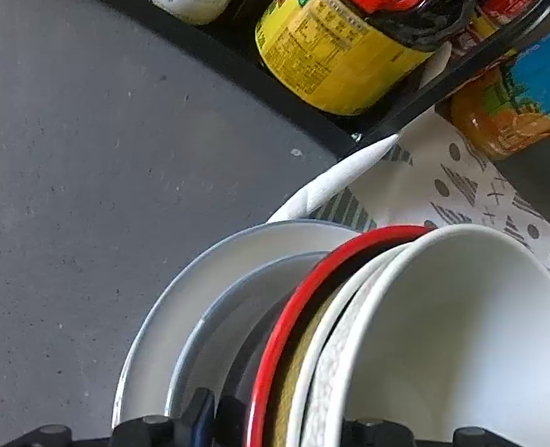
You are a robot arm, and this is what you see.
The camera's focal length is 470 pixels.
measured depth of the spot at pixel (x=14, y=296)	19.4 centimeters
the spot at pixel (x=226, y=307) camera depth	18.6 centimeters
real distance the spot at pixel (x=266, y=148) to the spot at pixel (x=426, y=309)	14.9 centimeters
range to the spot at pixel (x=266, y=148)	29.4 centimeters
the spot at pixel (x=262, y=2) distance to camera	29.2 centimeters
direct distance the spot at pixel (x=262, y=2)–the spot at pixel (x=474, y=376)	25.9 centimeters
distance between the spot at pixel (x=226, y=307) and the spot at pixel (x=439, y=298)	8.9 centimeters
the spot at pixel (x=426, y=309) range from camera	19.2 centimeters
